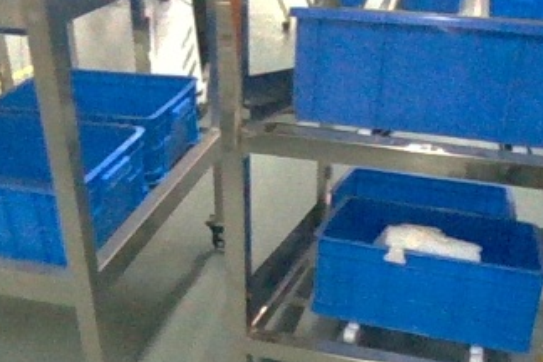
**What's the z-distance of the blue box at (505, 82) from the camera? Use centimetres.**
97.6

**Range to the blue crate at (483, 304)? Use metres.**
1.233

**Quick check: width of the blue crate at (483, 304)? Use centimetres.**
40.1

